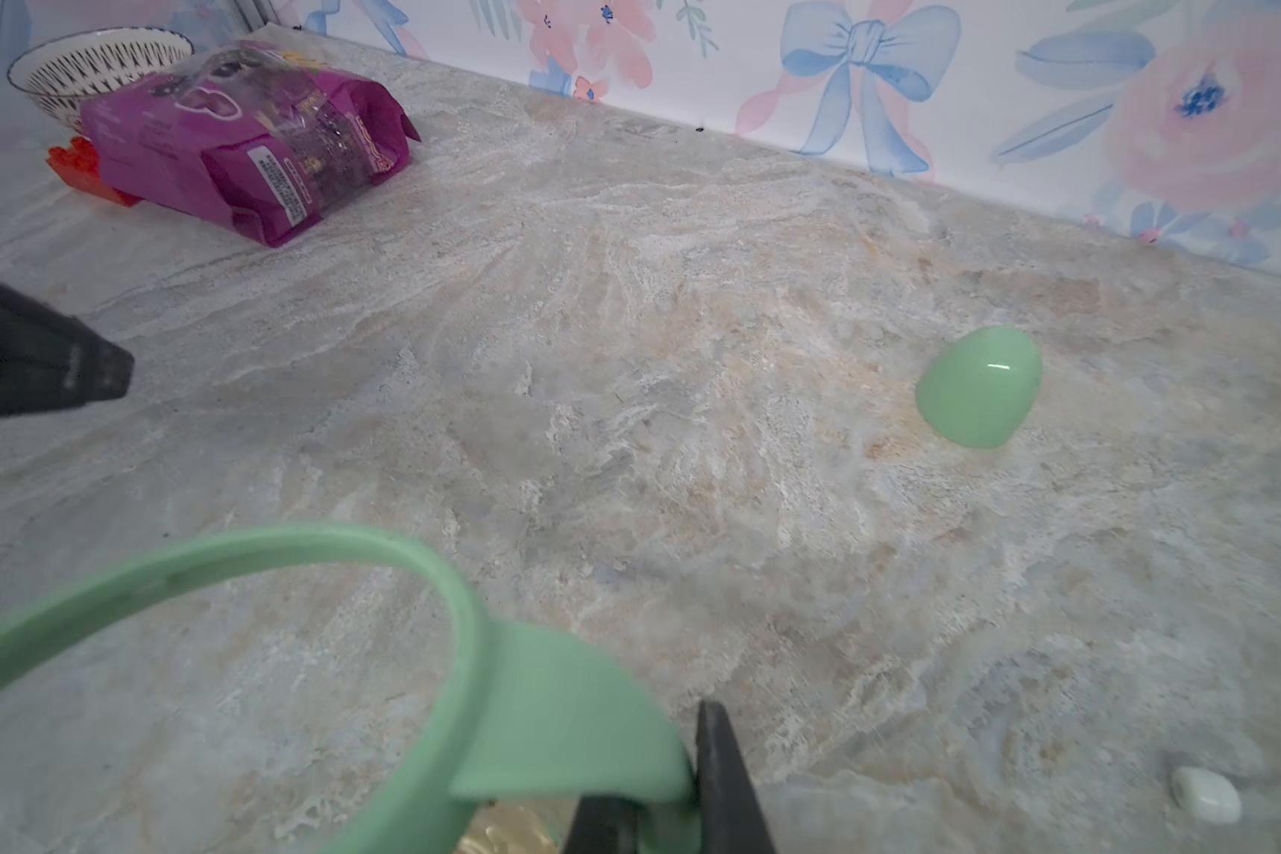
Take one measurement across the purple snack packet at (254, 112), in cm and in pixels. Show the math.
Actual size ≈ 13.8 cm
Edge pixels: (214, 222), (278, 49)
Size in the image = sqrt((278 - 214)^2 + (222 - 49)^2) = 184 px
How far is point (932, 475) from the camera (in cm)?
28.9
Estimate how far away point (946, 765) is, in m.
0.211
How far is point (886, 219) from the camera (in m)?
0.426
